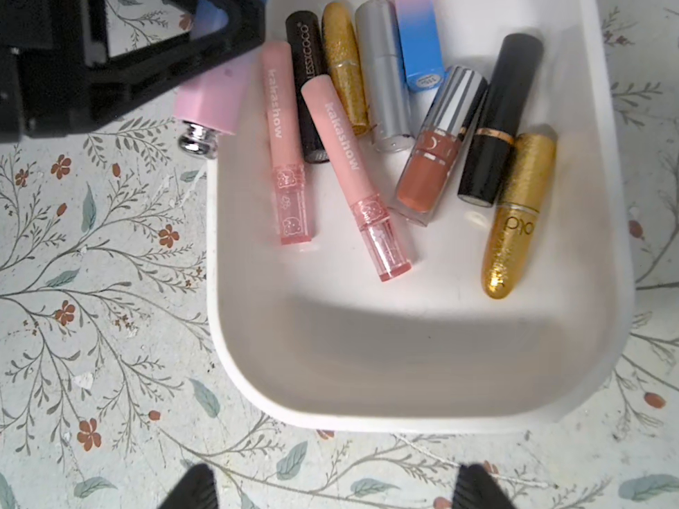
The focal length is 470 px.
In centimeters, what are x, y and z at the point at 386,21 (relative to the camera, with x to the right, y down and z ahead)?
(2.5, -11.9, 24.7)

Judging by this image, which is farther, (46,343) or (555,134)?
(46,343)

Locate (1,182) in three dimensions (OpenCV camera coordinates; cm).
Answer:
(-24.8, -5.0, 34.2)

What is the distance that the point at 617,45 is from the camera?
23.3 centimetres

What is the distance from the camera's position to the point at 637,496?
212 millimetres

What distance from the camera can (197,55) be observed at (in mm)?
154

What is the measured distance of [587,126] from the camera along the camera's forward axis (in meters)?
0.180

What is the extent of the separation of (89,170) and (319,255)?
17.9 cm

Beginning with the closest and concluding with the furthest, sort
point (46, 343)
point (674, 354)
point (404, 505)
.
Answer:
point (674, 354), point (404, 505), point (46, 343)

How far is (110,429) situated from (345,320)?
0.163 m

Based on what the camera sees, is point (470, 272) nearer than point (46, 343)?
Yes

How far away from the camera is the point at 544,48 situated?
22.7 cm

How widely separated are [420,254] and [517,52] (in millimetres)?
105

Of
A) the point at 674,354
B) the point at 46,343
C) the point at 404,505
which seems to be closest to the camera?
the point at 674,354

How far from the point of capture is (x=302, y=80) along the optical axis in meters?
0.255

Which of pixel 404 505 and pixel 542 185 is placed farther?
pixel 404 505

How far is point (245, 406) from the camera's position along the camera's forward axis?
0.886ft

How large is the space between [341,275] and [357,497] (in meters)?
0.107

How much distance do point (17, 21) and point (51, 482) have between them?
0.294m

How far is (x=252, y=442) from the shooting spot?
0.266m

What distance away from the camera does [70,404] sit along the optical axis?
0.304 m

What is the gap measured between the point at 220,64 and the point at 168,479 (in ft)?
0.736

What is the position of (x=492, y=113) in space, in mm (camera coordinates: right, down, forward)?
(75, -65, 225)
